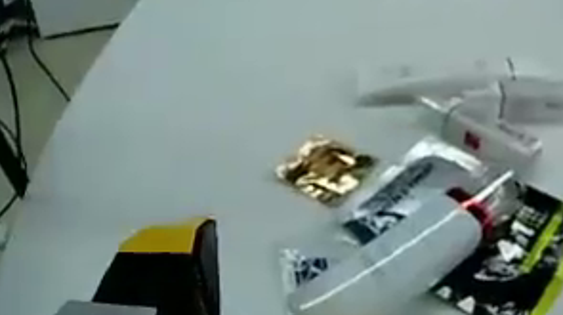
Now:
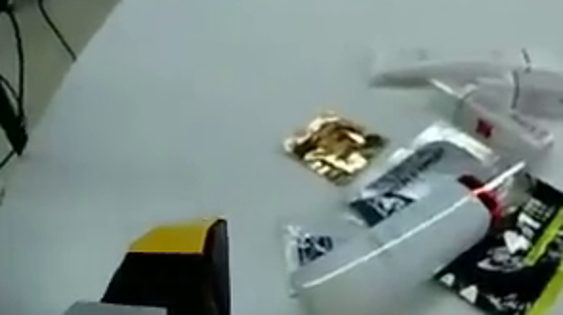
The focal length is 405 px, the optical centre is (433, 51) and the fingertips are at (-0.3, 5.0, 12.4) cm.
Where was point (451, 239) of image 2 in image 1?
[443, 252]
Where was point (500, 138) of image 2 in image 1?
[488, 148]
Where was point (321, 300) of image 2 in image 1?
out of view
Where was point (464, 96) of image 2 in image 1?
[450, 110]
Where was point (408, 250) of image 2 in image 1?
[400, 266]
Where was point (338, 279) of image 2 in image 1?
[334, 299]
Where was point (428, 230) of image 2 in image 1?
[418, 245]
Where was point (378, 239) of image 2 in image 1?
[371, 257]
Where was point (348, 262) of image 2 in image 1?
[342, 281]
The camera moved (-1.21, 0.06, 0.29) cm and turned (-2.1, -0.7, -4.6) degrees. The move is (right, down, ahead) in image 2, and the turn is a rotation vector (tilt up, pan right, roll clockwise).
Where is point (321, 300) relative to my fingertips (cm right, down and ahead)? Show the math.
Match in image 1: out of view, so can't triangulate
Estimated depth ≈ 17.9 cm
Right of the camera ≈ -6.0 cm
Down from the camera ≈ 13.2 cm
Offset = (right, down, depth) − fingertips = (-6.0, 13.2, 17.9) − (-0.3, 5.0, 12.4) = (-5.7, 8.2, 5.5) cm
Would the fingertips close on that exact spot? no
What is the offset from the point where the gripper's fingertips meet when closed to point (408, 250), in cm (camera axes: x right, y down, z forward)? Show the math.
Match in image 1: (400, 266)
Lens distortion: too large to triangulate
Estimated depth ≈ 20.5 cm
Right of the camera ≈ -1.4 cm
Down from the camera ≈ 11.0 cm
Offset = (right, down, depth) − fingertips = (-1.4, 11.0, 20.5) − (-0.3, 5.0, 12.4) = (-1.1, 6.0, 8.1) cm
Would the fingertips close on that exact spot? no
